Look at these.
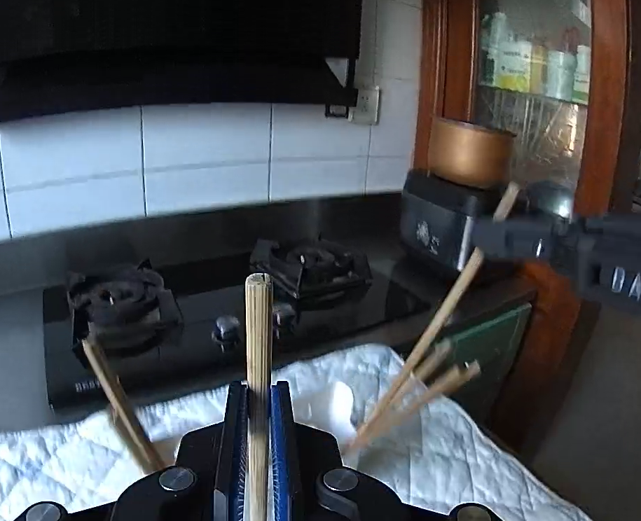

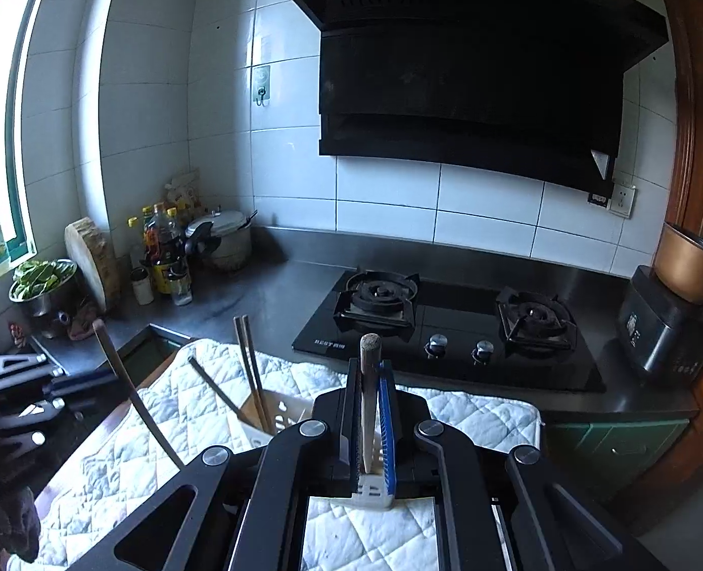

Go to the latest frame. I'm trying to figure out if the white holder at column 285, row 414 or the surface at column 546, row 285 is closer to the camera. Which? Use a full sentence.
In the comparison between the white holder at column 285, row 414 and the surface at column 546, row 285, the closer to the camera is the white holder at column 285, row 414.

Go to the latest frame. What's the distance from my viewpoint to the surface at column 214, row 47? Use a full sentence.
In camera coordinates, the surface at column 214, row 47 has a depth of 0.849 m.

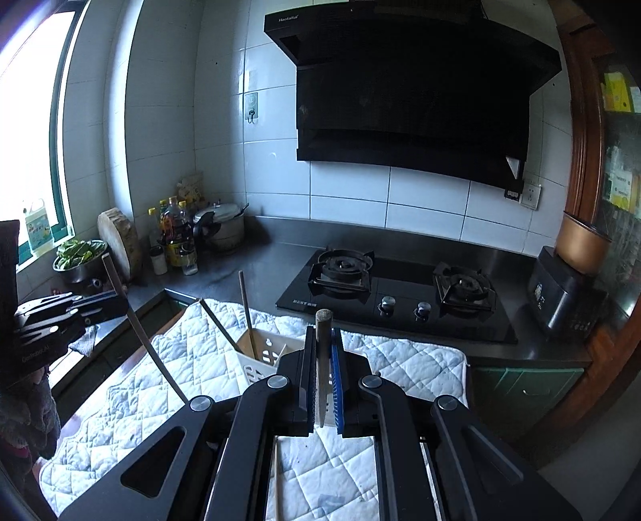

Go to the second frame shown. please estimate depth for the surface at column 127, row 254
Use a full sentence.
Measured from the camera, the surface at column 127, row 254 is 0.877 m away.

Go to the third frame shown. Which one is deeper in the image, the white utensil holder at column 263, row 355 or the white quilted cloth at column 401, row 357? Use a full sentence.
Given the white quilted cloth at column 401, row 357 and the white utensil holder at column 263, row 355, the farther one from the lens is the white quilted cloth.

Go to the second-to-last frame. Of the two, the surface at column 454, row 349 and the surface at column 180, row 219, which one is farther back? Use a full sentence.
Ranking the surface at column 454, row 349 and the surface at column 180, row 219 by depth, the farther comes out as the surface at column 180, row 219.

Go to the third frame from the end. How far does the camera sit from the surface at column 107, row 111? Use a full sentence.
The surface at column 107, row 111 appears at a camera distance of 0.822 m.

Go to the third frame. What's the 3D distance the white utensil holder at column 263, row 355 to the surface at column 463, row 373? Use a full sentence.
The surface at column 463, row 373 lies at a distance from the white utensil holder at column 263, row 355 of about 0.424 m.

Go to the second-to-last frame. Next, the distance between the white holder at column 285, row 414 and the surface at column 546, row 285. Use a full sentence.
The direct distance between the white holder at column 285, row 414 and the surface at column 546, row 285 works out to 0.898 m.

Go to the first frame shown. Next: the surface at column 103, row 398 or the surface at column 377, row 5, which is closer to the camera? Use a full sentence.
Comparing how far the surface at column 103, row 398 and the surface at column 377, row 5 are from the camera, the nearer is the surface at column 103, row 398.

